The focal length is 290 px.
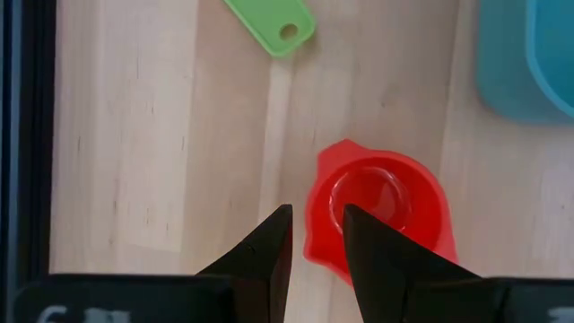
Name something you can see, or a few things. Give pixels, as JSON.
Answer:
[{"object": "glossy red plastic measuring cup", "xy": [381, 215]}]

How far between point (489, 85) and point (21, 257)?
28.5 centimetres

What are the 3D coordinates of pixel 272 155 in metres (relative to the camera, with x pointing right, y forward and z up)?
(-0.010, 0.170, 0.005)

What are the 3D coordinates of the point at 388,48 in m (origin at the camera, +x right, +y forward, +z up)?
(0.052, 0.153, 0.061)

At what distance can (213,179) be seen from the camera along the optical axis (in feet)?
0.582

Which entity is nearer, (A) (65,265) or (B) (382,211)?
(B) (382,211)

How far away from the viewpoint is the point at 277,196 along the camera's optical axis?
0.170 metres

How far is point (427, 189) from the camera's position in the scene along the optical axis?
136 millimetres

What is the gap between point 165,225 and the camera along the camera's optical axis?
184 millimetres

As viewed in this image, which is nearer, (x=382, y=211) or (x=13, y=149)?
(x=382, y=211)

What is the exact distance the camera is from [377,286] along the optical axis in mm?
73

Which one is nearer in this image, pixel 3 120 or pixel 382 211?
pixel 382 211

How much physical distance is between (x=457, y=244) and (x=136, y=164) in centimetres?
19.3

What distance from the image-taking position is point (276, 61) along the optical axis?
6.57 inches

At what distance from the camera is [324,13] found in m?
0.158

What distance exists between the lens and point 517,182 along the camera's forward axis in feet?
0.459

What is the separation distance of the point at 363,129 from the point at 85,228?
192 mm

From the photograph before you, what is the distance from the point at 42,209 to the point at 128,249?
0.202 ft
